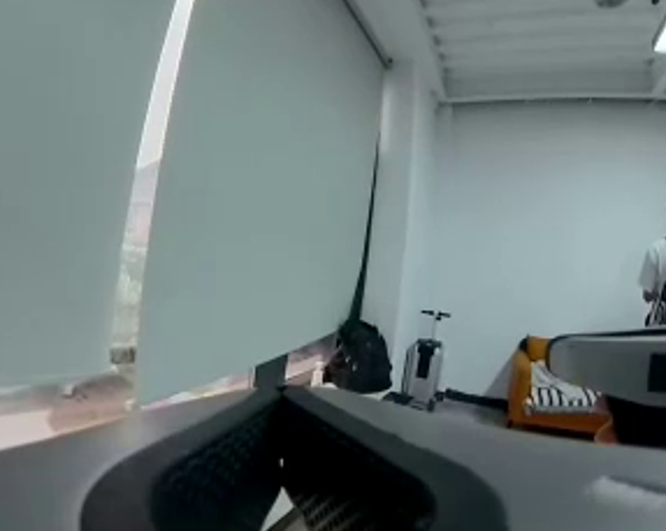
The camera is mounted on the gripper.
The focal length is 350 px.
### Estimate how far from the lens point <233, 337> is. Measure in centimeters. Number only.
116.4

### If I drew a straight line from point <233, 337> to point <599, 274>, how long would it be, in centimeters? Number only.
296.4

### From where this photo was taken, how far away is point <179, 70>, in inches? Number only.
31.0

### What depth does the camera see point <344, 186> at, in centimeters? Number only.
189.8

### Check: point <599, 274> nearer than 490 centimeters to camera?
yes

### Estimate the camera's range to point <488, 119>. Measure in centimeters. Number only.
303.1

